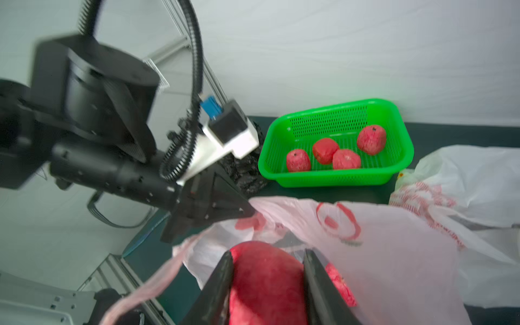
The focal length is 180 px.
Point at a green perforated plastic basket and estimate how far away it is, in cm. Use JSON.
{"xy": [338, 122], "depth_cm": 59.1}
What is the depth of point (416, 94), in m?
0.514
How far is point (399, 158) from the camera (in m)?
0.417
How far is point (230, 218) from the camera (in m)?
0.232
